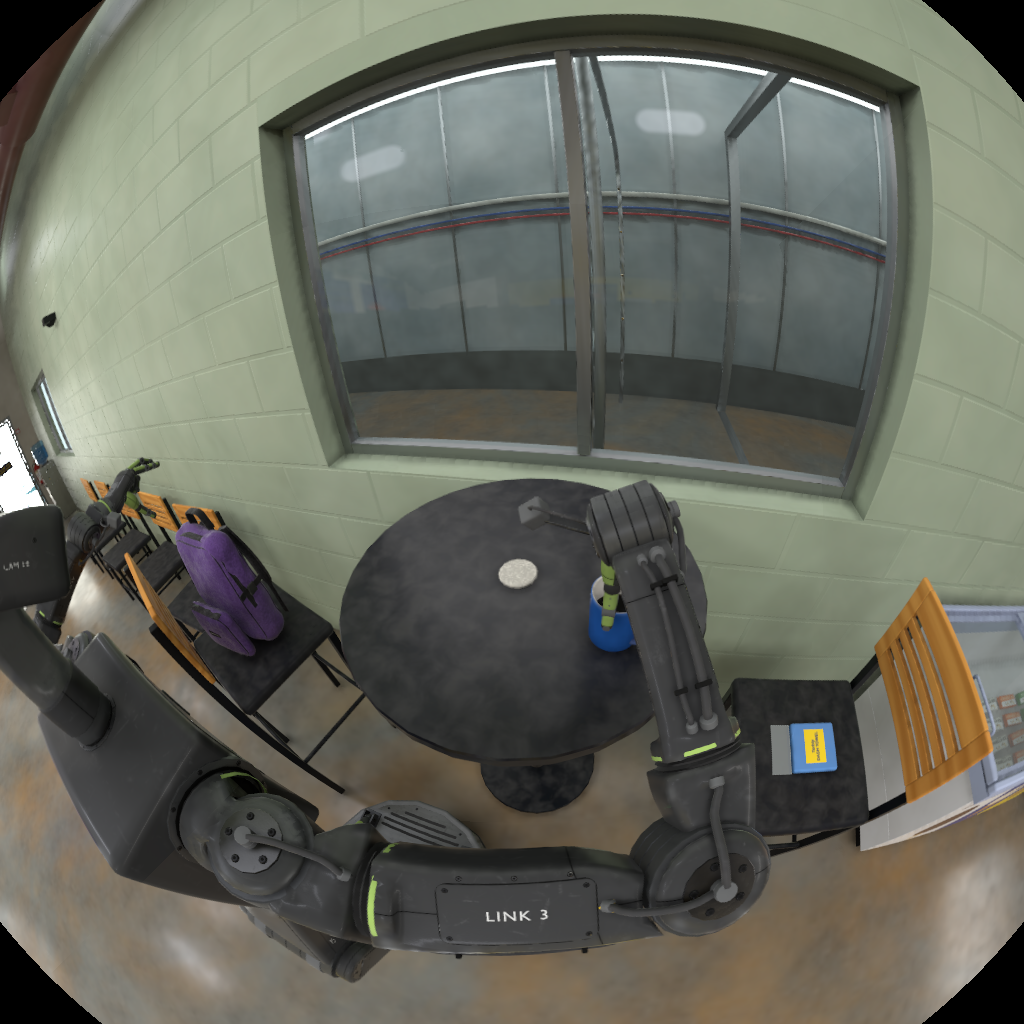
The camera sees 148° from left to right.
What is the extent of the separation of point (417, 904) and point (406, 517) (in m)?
0.772

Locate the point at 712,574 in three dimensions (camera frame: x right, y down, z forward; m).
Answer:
(0.563, 0.176, 1.005)

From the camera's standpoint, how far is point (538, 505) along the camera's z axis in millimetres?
388

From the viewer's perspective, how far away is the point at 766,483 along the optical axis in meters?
0.897

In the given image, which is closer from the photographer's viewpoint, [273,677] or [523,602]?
[523,602]

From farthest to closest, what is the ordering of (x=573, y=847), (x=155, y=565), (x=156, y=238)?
(x=155, y=565)
(x=156, y=238)
(x=573, y=847)

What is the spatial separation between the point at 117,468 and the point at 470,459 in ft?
10.028

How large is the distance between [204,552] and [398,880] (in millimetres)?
919

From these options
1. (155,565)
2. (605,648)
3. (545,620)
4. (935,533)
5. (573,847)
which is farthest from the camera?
(155,565)

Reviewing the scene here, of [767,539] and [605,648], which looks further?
[767,539]

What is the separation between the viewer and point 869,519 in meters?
0.744

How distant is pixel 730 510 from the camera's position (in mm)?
876

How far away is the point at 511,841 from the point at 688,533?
1.199m

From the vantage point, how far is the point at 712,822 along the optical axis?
0.171 metres

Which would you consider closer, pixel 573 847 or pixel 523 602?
pixel 573 847

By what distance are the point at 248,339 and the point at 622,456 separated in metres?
1.192

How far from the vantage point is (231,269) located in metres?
0.831

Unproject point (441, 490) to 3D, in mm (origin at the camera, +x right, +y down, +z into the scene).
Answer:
(-200, -61, 1107)

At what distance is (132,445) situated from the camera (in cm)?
164.9

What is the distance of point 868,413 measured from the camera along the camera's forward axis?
0.687 meters

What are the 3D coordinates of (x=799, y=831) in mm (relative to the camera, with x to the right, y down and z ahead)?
(613, 682, 482)

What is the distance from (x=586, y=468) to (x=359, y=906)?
1012 mm

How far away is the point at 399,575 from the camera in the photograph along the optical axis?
2.361ft
